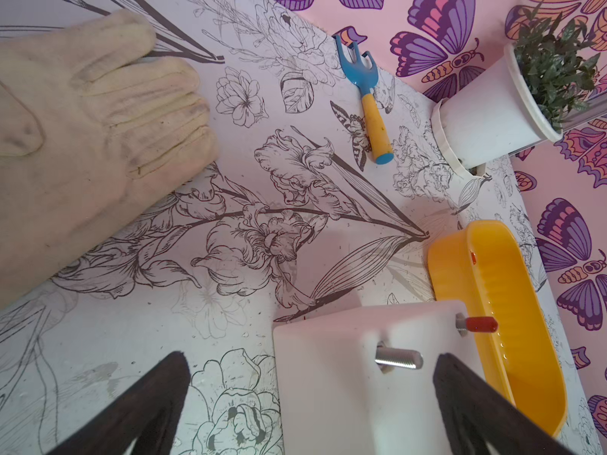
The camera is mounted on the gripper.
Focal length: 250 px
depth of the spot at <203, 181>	222 millimeters
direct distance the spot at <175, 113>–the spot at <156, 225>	87 millimeters
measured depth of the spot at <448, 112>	458 millimeters
